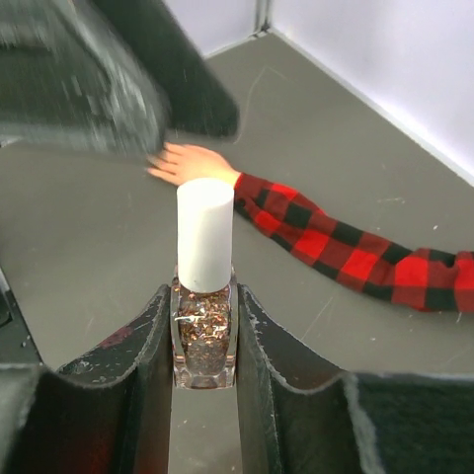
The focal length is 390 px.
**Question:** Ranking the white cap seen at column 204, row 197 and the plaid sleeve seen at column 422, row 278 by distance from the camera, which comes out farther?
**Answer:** plaid sleeve

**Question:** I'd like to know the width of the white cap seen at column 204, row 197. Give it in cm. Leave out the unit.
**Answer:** 1.5

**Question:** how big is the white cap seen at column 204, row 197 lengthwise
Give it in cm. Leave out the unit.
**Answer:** 3.3

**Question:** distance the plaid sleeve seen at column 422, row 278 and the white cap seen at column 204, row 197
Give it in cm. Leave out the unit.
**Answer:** 47.4

